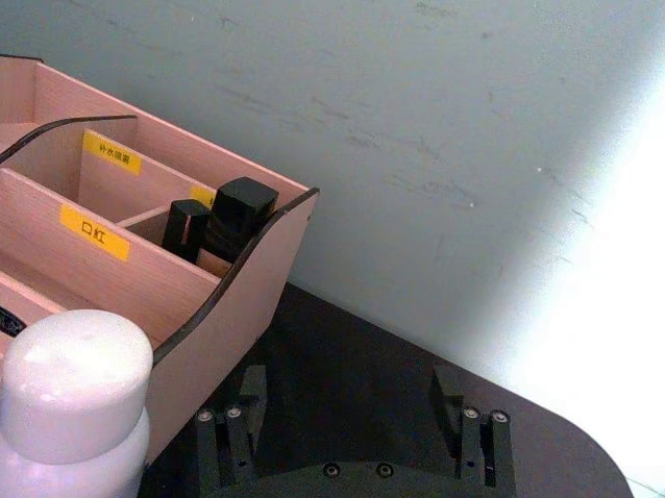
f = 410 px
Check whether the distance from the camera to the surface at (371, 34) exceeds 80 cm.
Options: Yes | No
No
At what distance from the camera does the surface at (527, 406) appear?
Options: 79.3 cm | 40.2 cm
40.2 cm
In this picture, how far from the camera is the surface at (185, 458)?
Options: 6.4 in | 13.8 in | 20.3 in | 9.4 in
9.4 in
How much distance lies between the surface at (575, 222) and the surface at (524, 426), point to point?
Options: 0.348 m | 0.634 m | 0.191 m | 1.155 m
0.191 m
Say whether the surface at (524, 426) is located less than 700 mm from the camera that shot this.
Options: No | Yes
Yes
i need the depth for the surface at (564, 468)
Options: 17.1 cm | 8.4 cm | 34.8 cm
34.8 cm
